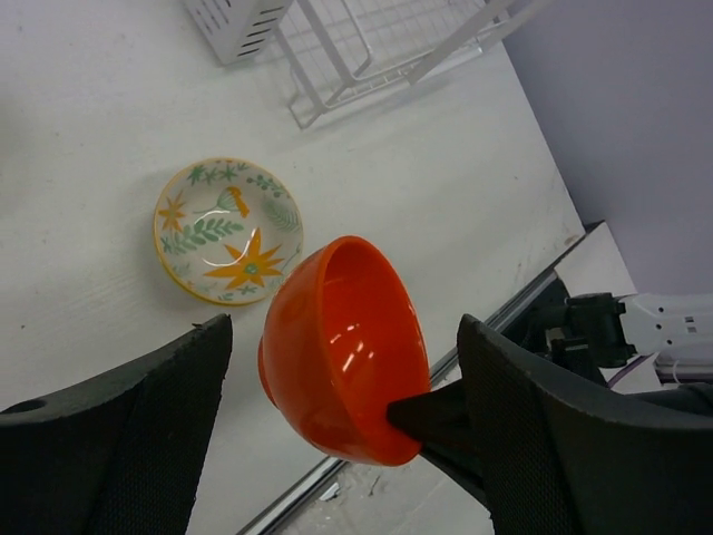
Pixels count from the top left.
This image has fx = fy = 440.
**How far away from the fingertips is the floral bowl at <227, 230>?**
around 27.8 centimetres

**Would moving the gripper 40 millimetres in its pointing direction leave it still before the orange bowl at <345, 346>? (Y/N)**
Y

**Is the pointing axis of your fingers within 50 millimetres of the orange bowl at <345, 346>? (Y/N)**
N

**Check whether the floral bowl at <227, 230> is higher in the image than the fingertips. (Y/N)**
Y

